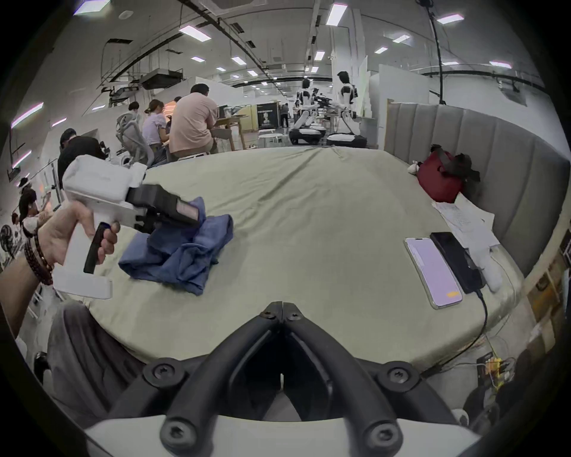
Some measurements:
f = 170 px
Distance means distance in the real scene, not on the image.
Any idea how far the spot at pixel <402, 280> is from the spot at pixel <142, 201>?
approximately 395 mm

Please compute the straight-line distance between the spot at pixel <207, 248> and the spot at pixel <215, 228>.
approximately 43 mm

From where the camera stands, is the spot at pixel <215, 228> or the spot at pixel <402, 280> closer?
the spot at pixel <402, 280>

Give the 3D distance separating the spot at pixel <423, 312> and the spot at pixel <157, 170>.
approximately 1508 mm

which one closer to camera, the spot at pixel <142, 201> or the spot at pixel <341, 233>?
the spot at pixel <142, 201>

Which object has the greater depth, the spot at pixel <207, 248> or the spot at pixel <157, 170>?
the spot at pixel <157, 170>

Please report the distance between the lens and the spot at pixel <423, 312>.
approximately 168 mm

